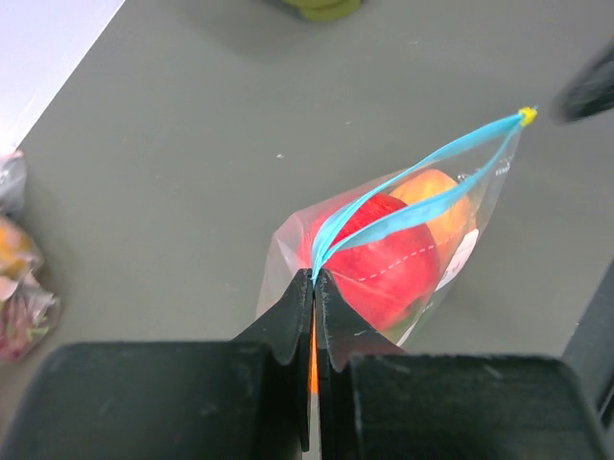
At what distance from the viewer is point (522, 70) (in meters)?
0.343

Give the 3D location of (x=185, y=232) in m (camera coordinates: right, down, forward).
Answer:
(-0.137, 0.002, 0.405)

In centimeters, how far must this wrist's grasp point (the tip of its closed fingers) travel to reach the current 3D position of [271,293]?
21.2

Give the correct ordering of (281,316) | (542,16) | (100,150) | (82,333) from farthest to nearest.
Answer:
(100,150)
(82,333)
(542,16)
(281,316)

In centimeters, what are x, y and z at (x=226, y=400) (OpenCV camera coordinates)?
(-0.7, 1.4, 3.2)

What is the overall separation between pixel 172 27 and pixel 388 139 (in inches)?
14.38

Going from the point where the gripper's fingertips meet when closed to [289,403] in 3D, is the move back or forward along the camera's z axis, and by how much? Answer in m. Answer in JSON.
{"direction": "back", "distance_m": 0.095}

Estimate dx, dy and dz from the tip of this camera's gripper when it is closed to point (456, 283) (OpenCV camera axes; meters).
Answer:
(0.118, 0.024, 0.158)

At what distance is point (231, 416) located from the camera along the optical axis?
3.1 cm

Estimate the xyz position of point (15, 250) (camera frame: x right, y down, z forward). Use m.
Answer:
(-0.330, 0.022, 0.412)

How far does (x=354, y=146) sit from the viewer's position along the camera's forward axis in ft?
1.225

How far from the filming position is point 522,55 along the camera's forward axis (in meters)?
0.347

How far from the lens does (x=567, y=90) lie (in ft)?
1.067

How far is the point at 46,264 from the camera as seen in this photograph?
45.6 centimetres

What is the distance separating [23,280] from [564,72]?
0.563 meters

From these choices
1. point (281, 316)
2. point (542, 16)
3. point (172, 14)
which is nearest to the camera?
point (281, 316)

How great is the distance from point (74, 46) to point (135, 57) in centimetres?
11.0

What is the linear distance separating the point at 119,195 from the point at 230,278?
7.68 inches

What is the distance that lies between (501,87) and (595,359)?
24.0 centimetres

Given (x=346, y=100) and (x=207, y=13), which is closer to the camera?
(x=346, y=100)

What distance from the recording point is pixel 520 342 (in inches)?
11.04

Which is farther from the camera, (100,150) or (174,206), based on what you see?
(100,150)

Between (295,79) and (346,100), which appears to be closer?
(346,100)

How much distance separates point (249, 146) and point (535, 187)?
281 millimetres

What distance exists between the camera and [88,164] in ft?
1.596

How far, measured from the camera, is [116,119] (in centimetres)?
49.6

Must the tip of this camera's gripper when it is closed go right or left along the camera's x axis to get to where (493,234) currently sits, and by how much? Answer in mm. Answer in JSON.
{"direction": "right", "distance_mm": 150}
